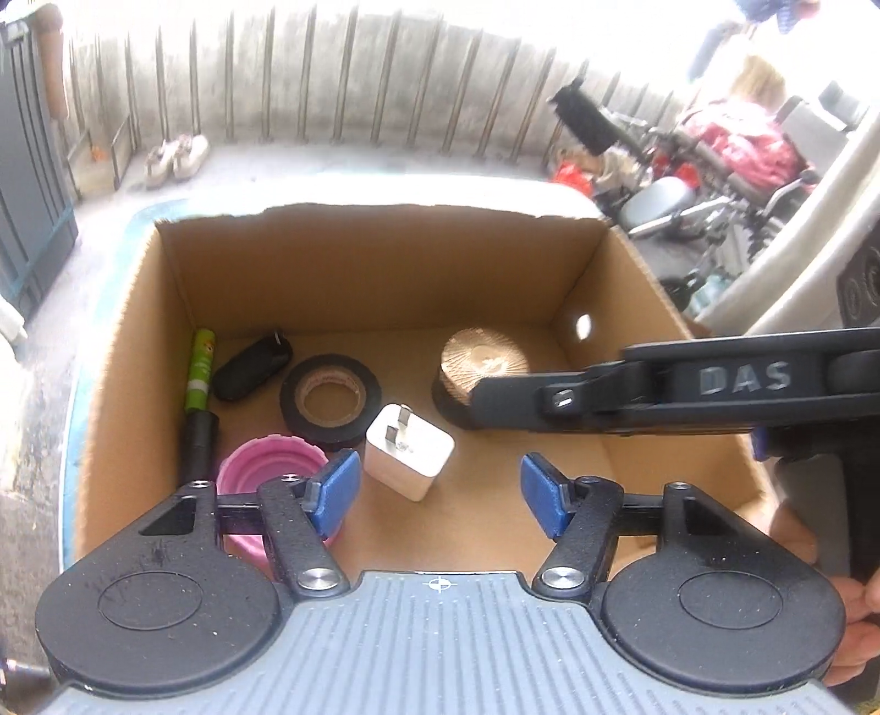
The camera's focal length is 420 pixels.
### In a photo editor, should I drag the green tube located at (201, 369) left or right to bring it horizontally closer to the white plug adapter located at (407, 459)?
Right.

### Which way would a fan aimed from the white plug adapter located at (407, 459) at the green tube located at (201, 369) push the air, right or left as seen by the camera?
Left.

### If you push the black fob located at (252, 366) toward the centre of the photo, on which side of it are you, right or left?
Left.

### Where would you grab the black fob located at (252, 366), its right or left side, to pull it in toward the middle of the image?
Right.

